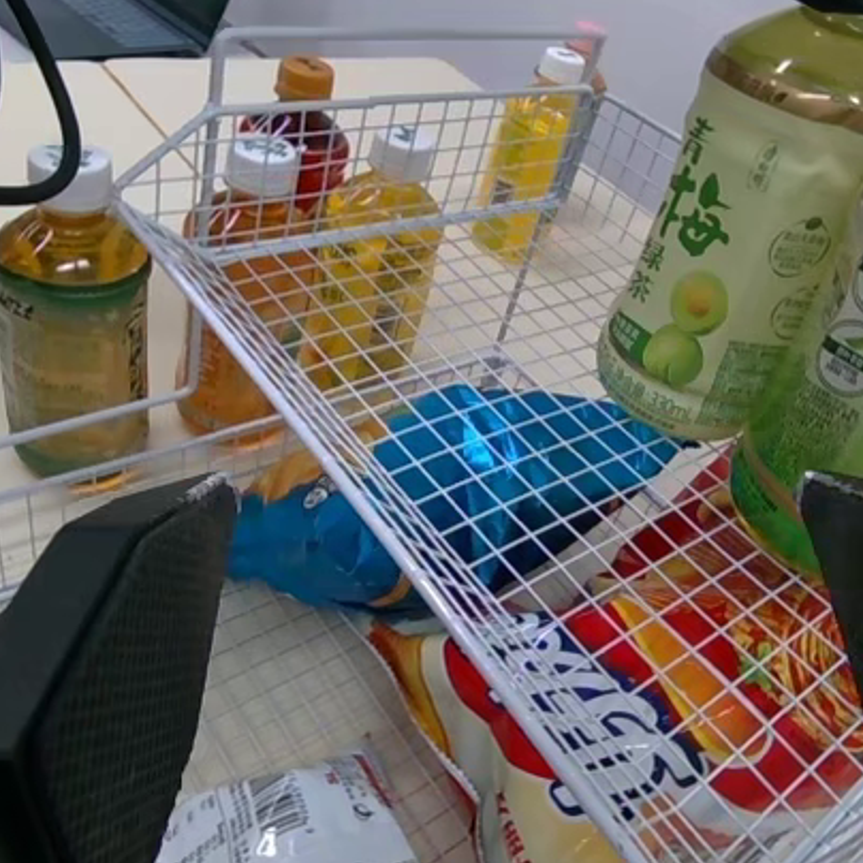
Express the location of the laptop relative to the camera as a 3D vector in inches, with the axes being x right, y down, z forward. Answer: (-19.7, -22.1, 43.2)
